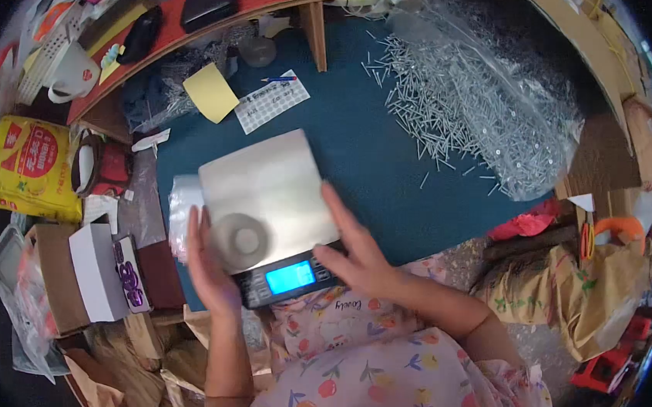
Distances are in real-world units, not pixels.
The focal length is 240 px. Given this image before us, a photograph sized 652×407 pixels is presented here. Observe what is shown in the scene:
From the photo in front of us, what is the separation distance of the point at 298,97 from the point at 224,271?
298mm

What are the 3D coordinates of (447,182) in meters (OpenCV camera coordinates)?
(0.201, -0.035, 0.354)

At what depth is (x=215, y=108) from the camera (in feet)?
1.168

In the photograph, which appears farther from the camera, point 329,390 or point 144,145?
point 144,145

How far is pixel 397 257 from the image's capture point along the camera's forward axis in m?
0.358

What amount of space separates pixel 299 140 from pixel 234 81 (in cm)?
22.0

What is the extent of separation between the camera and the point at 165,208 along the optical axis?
0.372 m

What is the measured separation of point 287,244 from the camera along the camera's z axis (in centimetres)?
29.9

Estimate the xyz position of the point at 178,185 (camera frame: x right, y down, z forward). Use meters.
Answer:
(-0.271, -0.033, 0.374)

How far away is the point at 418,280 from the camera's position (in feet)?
0.915

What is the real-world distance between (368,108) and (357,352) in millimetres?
364

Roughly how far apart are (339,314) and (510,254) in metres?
0.765

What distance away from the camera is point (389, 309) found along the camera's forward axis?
0.333m

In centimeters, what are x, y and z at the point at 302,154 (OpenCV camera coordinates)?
(-3.1, -6.4, 30.3)

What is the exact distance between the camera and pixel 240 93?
15.11 inches

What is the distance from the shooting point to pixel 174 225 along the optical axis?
0.365 m

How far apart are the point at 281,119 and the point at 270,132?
1.11 inches

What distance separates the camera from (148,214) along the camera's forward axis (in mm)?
371

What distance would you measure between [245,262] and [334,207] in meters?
0.137
